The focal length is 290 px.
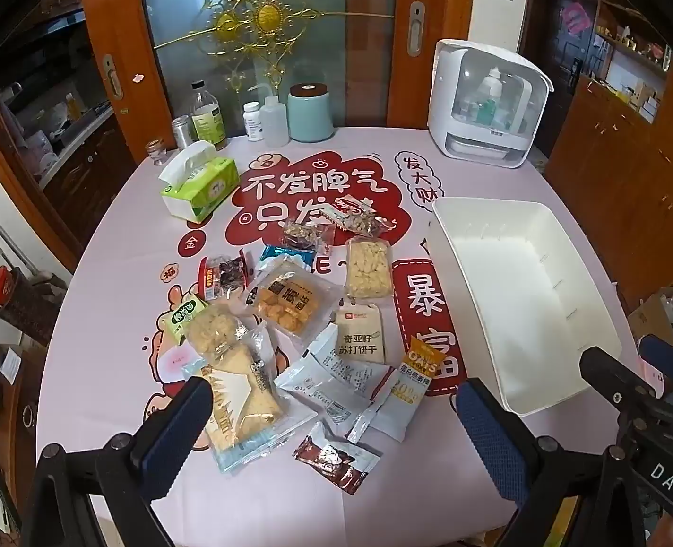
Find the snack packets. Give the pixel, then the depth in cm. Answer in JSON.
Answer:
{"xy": [296, 327], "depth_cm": 33.5}

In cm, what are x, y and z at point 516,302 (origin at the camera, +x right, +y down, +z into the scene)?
(28.2, 4.0, 39.2)

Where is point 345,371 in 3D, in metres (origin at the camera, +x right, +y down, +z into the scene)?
(0.009, 0.098, 0.279)

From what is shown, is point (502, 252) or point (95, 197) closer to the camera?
point (502, 252)

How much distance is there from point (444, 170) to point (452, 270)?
13.75 inches

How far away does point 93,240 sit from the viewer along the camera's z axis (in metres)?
0.489

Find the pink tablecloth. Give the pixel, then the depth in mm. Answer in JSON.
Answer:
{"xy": [111, 355], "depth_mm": 335}

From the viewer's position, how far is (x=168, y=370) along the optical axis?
0.329m

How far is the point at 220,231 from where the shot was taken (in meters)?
0.480

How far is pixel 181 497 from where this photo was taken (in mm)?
231

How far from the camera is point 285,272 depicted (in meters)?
0.373

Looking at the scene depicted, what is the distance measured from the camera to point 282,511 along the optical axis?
0.769ft

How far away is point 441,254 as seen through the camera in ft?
1.271

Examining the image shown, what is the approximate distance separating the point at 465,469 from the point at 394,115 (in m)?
0.811

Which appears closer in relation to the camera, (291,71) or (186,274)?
(186,274)

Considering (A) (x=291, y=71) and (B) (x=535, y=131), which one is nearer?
(B) (x=535, y=131)

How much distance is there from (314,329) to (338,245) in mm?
162

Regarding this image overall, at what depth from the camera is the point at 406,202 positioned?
1.716ft

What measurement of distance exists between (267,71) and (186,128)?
24.7 centimetres
